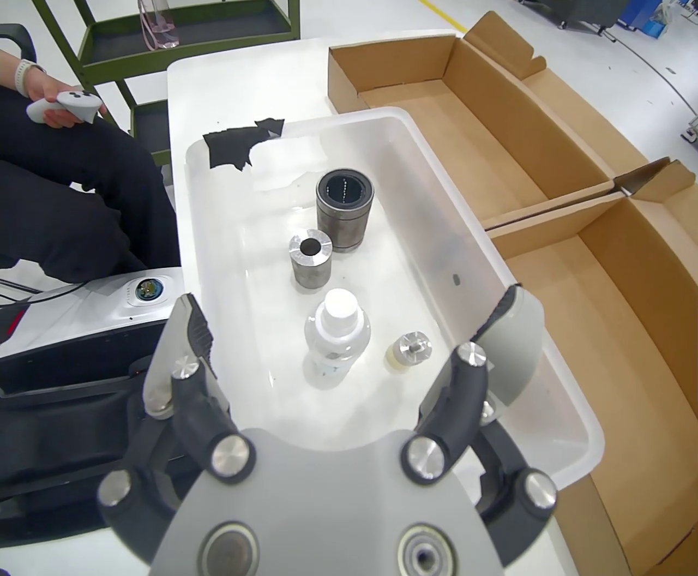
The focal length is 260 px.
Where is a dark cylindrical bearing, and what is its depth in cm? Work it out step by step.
Position in the image: (344, 211)
Edges: (316, 203), (368, 216)
Size in the image = √((368 - 316)² + (216 - 203)²) = 54 px
True size ≈ 4.7 cm
Distance = focal length × true size / size in the image = 260 × 4.7 / 54 = 22.6 cm
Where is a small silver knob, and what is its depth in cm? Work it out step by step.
Position in the image: (414, 349)
Edges: (406, 334), (417, 364)
Size in the image = √((417 - 406)² + (364 - 334)²) = 32 px
True size ≈ 2.4 cm
Distance = focal length × true size / size in the image = 260 × 2.4 / 32 = 19.5 cm
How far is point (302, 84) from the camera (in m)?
0.41
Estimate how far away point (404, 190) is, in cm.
25.5
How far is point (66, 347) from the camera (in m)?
0.45
